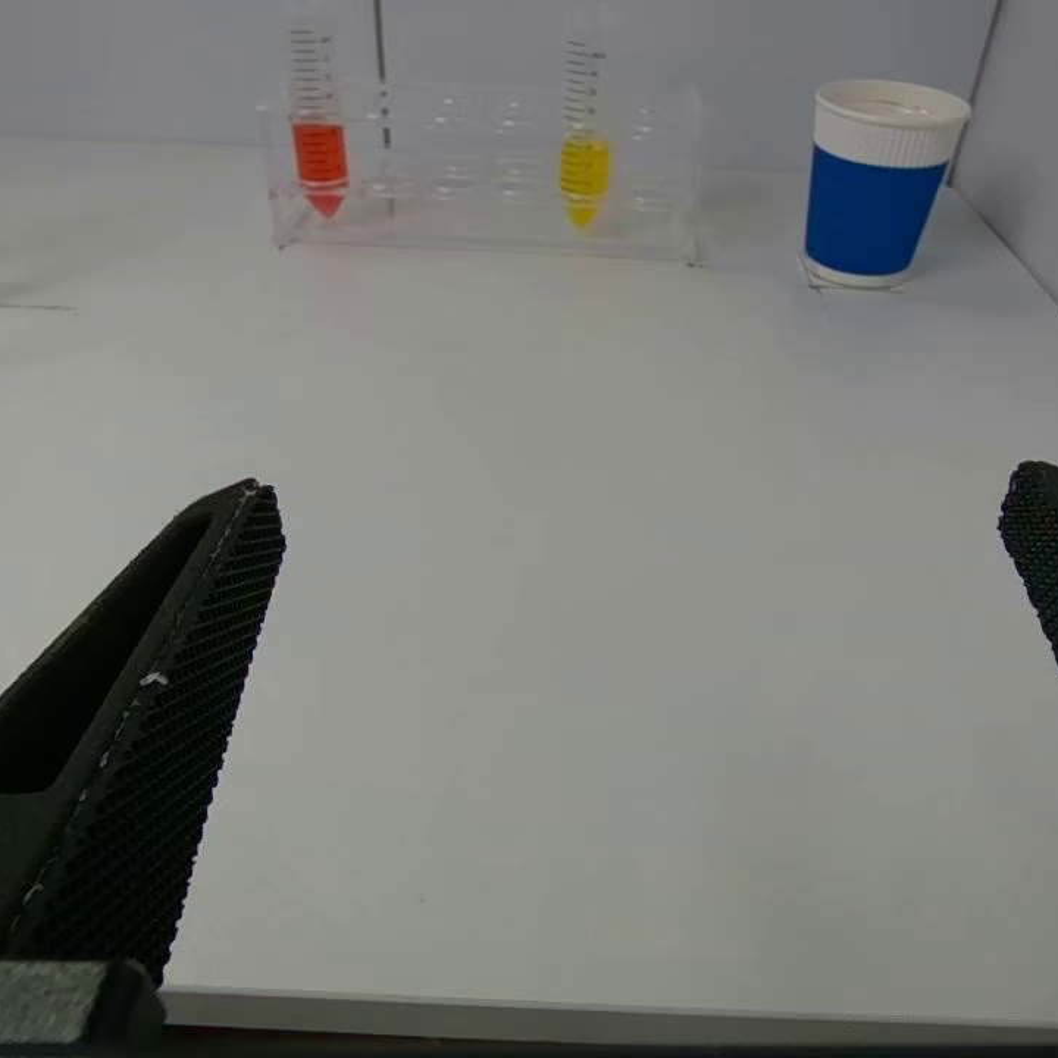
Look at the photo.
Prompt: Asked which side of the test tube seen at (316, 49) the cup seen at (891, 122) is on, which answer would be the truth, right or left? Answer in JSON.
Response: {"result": "right"}

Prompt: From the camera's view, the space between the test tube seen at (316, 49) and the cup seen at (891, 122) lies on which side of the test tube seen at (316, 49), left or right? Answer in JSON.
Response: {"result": "right"}

